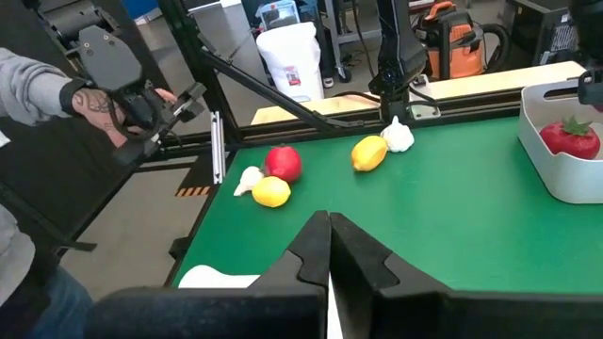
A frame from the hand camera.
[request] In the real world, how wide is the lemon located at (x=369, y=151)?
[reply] ~0.060 metres
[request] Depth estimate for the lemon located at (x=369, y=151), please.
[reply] ~0.525 metres
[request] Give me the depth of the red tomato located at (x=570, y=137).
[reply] ~0.410 metres
